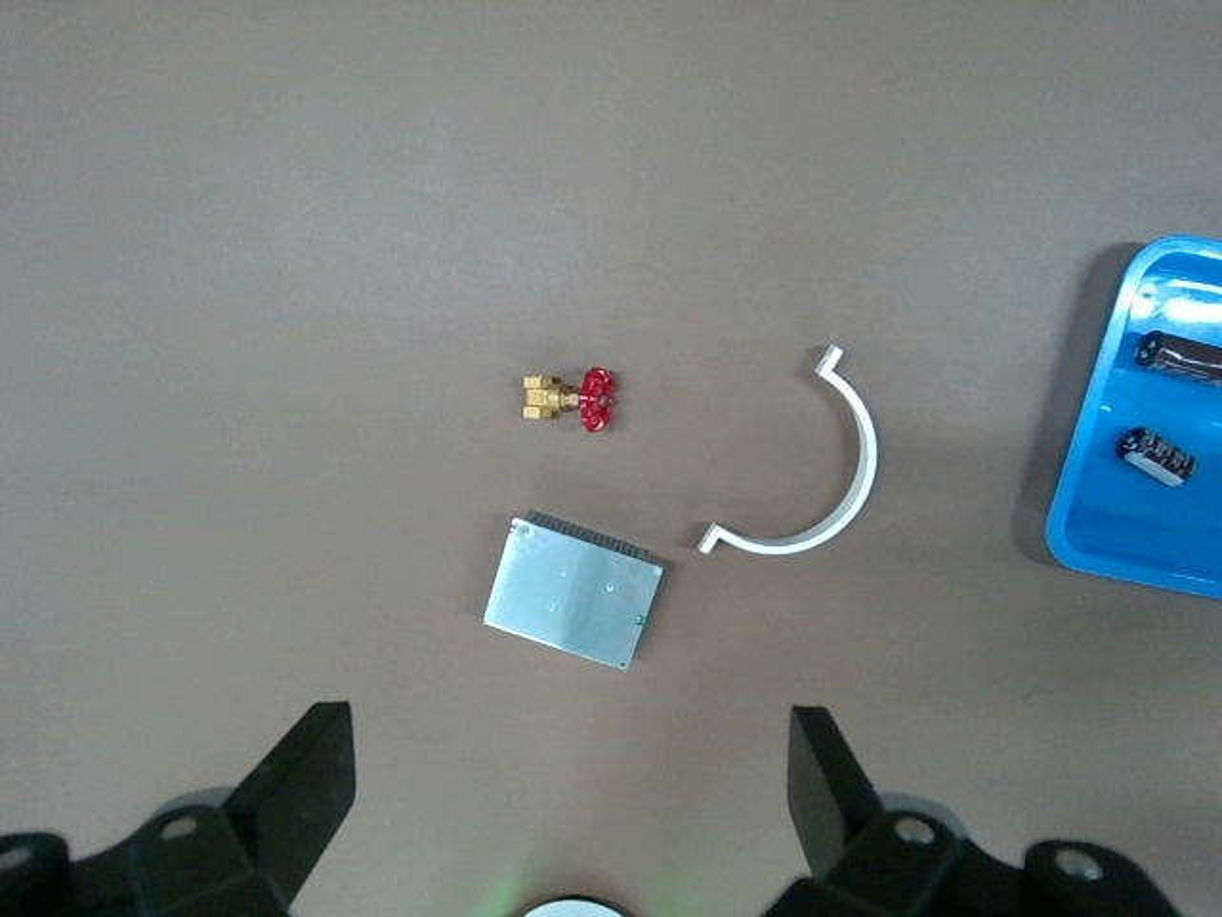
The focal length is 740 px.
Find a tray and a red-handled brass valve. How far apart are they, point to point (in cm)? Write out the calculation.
Tray: pixel (1127, 526), depth ~ 61.0 cm
Red-handled brass valve: pixel (548, 400), depth ~ 60.4 cm
Gap across the image ~ 49.1 cm
Depth gap = 61.0 - 60.4 = 0.6 cm
Straight-line distance = sqrt(gap across the image**2 + depth gap**2) = sqrt(49.1**2 + 0.6**2) = 49.1 cm
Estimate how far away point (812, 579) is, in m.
0.640
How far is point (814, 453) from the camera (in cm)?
62.0
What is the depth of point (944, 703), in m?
0.652
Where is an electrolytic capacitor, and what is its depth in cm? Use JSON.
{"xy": [1156, 457], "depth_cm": 57.3}
